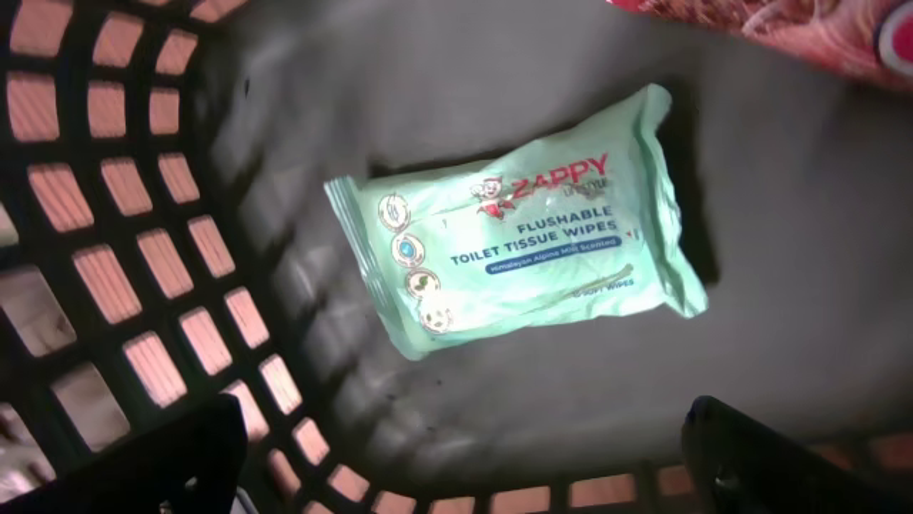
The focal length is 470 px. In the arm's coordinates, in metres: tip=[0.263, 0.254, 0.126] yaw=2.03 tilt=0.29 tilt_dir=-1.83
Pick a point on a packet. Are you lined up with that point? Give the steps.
Packet: at (508, 243)
Spot straight below the gripper: (507, 290)
Gap right in the picture ≈ -0.001 m
Gap up in the picture ≈ 0.019 m
Picture right, in the arm's axes = (cos(yaw), sin(yaw)) = (cos(2.03), sin(2.03)) = (-0.443, 0.896)
Picture up, in the arm's axes = (-sin(yaw), cos(yaw)) = (-0.896, -0.443)
Move = gap right × picture right + gap up × picture up = -0.001 × (-0.443, 0.896) + 0.019 × (-0.896, -0.443) = (-0.017, -0.009) m
Target = tip + move = (0.263, 0.254) + (-0.017, -0.009) = (0.246, 0.245) m
Distance to move = √((-0.017)² + (-0.009)²) = 0.019 m
Lined up (within 0.02 m)? 0.019 < 0.02, so yes
